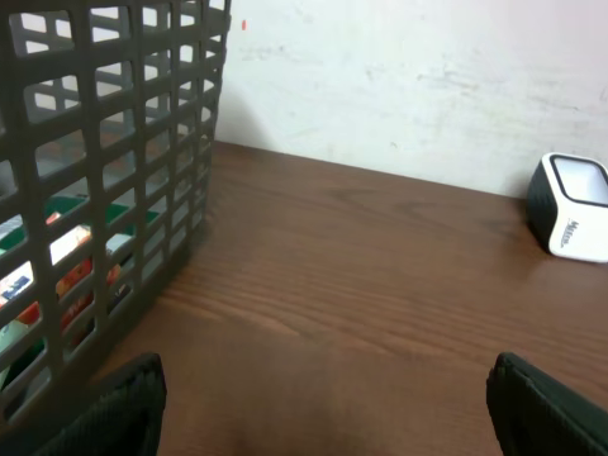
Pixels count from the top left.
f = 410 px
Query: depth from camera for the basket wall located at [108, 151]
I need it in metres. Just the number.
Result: 0.209
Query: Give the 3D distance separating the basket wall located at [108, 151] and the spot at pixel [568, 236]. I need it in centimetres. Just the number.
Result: 46.6
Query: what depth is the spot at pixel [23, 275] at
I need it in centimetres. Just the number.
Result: 20.5
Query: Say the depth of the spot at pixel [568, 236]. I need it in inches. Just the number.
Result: 17.6
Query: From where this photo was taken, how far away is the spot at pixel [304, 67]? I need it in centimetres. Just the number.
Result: 56.2
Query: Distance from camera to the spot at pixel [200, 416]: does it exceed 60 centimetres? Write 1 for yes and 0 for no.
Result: 0
